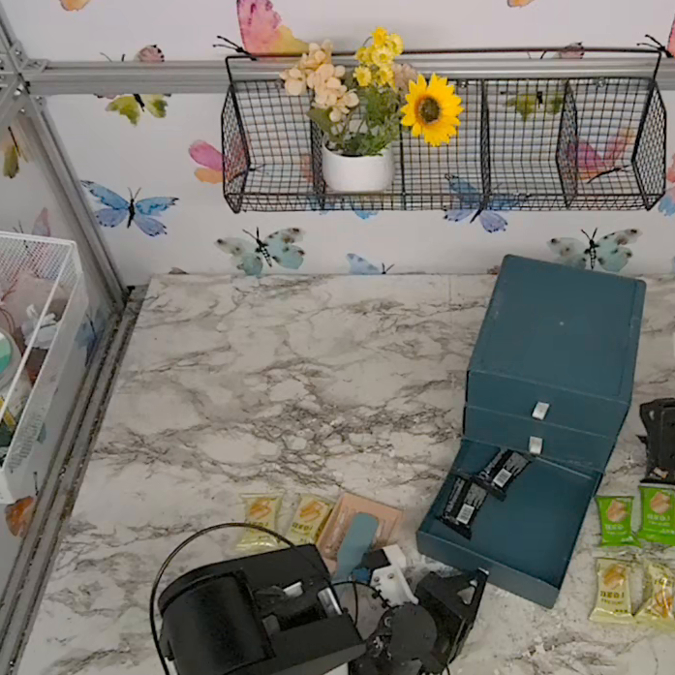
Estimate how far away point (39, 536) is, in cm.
100.5
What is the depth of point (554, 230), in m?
1.190
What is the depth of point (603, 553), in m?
0.935
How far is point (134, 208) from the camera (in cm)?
114.2
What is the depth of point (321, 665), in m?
0.510
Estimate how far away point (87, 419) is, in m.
1.109
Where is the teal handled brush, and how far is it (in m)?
(359, 539), 0.934 m
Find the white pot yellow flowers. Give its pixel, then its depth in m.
(366, 98), 0.869 m
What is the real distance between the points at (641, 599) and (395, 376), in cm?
46.9
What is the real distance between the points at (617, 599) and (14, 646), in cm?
73.3
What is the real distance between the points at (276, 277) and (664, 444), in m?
0.753
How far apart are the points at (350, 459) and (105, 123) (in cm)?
58.2
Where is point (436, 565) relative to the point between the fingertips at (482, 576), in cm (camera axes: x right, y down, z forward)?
-5.6, -0.3, 3.8
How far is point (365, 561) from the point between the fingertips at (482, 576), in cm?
14.4
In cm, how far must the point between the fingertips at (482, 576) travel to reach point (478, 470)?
15.0
